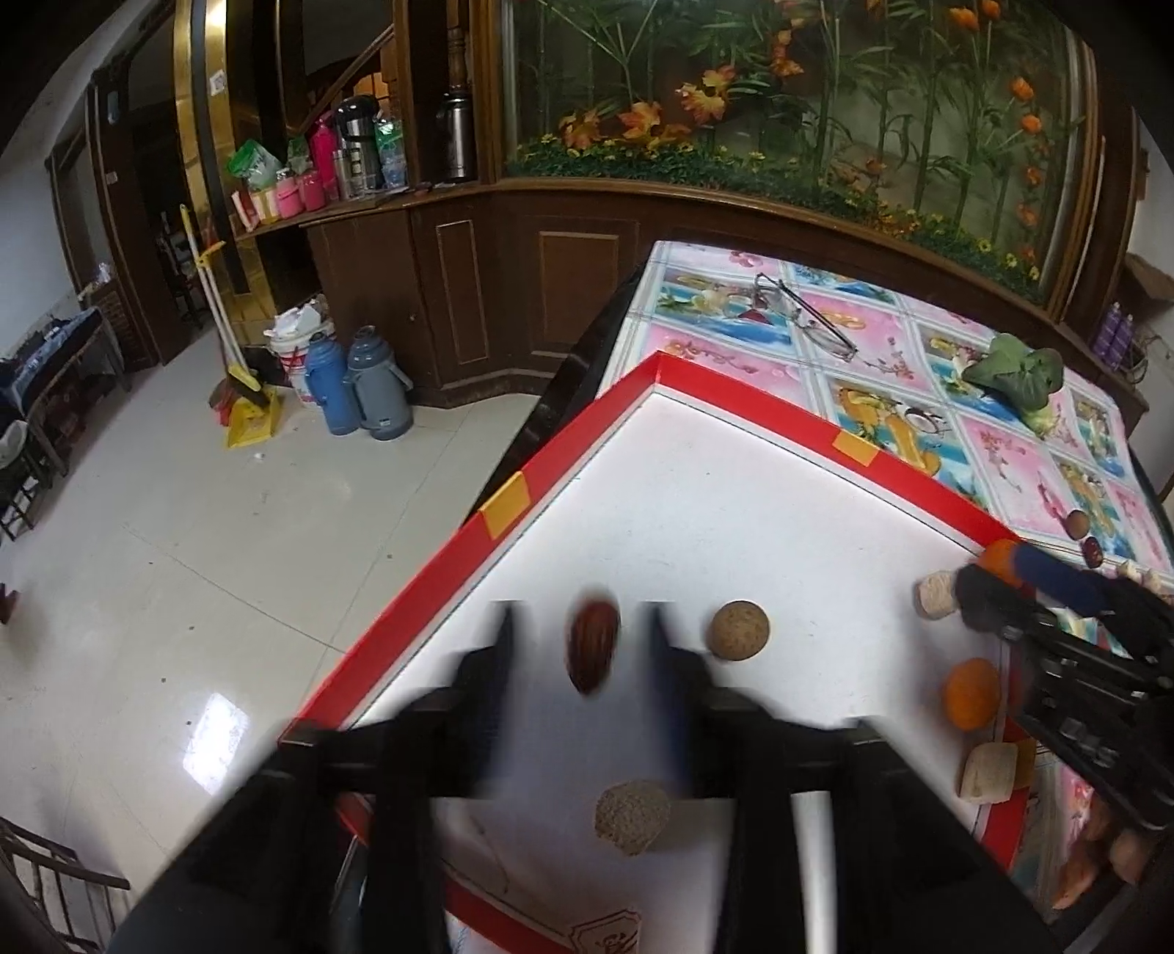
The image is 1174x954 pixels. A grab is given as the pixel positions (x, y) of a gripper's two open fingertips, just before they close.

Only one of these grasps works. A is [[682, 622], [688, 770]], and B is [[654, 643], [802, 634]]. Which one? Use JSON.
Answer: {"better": "B", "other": "slips"}

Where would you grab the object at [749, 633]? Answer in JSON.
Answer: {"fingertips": [[721, 594], [744, 691]]}

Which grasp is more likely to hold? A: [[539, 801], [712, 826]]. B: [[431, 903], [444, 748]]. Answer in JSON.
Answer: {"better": "A", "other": "misses"}

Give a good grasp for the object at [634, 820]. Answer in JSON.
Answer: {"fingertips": [[627, 752], [627, 884]]}

